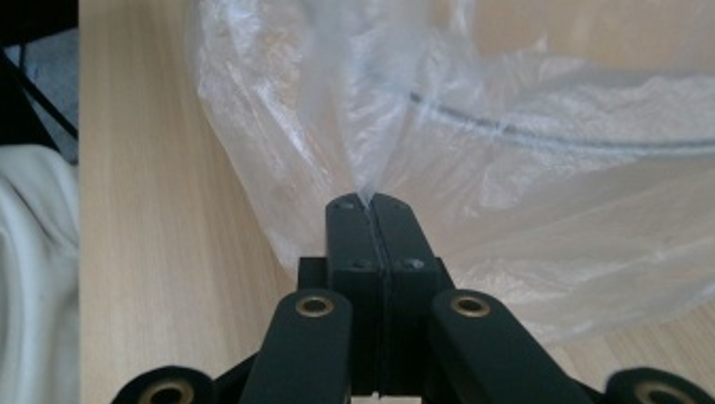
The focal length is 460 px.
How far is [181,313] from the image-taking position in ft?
0.822

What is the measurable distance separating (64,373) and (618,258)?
1.037 feet

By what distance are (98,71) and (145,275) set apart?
20.1 cm

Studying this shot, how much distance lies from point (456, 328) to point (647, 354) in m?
0.196

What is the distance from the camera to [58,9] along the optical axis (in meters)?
1.181

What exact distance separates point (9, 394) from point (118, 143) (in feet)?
0.565

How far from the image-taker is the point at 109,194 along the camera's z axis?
301 millimetres

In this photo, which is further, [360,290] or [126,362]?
[126,362]

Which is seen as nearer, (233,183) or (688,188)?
(688,188)

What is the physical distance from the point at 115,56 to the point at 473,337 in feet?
1.316

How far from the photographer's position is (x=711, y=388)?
207mm

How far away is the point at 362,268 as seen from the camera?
0.081 m

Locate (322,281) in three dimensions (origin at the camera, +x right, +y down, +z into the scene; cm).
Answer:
(-0.7, 1.5, 8.8)

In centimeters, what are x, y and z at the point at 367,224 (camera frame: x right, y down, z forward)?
(0.2, 0.5, 10.1)

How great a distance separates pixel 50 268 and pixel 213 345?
0.471ft

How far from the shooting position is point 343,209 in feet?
0.370

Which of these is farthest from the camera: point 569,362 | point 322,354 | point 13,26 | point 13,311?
point 13,26

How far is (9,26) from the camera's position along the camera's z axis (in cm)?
116.7

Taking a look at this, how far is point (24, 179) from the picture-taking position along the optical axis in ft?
1.100

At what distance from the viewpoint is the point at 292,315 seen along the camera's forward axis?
7.0cm

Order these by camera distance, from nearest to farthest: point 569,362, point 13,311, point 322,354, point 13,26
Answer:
point 322,354
point 569,362
point 13,311
point 13,26

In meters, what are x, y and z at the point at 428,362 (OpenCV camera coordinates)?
(0.012, 0.027, 0.078)
